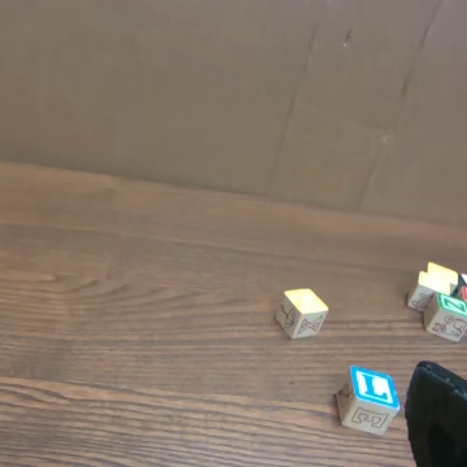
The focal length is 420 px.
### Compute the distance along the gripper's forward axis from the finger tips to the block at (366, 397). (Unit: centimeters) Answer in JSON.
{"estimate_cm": 13.8}

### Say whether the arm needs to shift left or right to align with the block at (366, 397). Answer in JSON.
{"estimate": "right"}

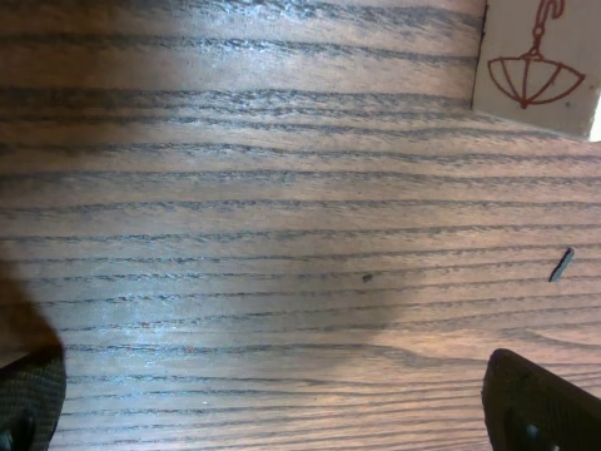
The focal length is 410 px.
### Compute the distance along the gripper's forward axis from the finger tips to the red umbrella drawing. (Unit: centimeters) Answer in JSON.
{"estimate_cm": 1.5}

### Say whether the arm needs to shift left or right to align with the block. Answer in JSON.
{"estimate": "right"}

